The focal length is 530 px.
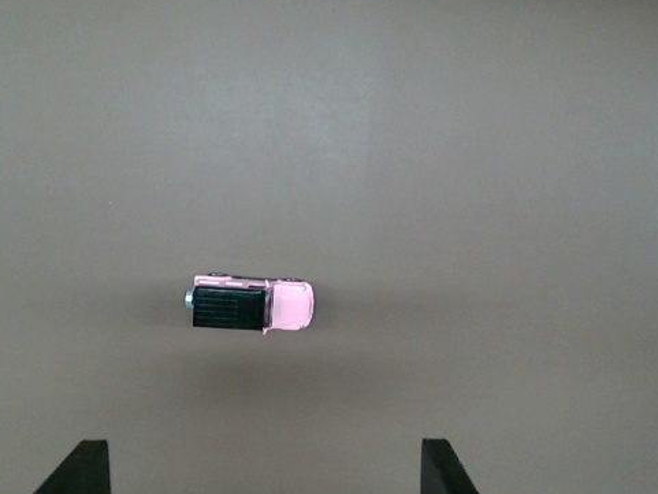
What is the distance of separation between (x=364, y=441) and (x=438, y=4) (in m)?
0.483

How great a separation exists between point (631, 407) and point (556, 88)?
37.2 cm

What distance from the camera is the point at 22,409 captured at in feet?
1.859

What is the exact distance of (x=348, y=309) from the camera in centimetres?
58.7

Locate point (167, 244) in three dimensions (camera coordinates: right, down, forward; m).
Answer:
(-0.175, -0.003, 0.565)

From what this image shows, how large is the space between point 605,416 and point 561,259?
19.2cm

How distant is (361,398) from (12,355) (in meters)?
0.389

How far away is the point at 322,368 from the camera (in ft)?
1.938

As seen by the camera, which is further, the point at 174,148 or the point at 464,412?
the point at 464,412

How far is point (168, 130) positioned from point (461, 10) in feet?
1.101

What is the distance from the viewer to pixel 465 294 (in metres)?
0.596

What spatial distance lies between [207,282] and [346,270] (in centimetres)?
15.2

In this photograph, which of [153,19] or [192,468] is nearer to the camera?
[153,19]

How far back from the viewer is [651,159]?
599 mm

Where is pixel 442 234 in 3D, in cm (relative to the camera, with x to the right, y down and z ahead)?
(12.3, -1.3, 58.8)

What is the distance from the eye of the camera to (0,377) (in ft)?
1.843

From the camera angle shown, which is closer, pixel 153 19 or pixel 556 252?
pixel 153 19

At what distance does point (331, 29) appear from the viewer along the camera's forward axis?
1.835ft

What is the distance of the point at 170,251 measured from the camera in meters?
0.566

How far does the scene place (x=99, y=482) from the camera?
0.471 feet

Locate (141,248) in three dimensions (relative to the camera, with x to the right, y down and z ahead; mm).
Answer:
(-203, 2, 563)
